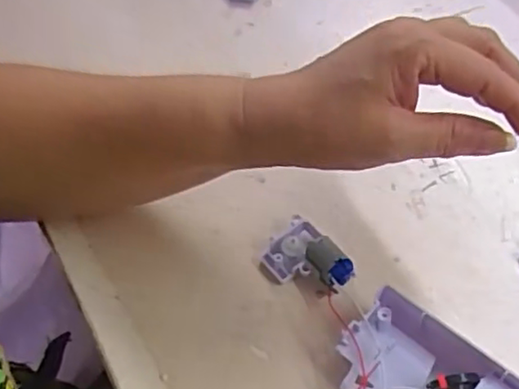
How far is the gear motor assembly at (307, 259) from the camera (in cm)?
35.7
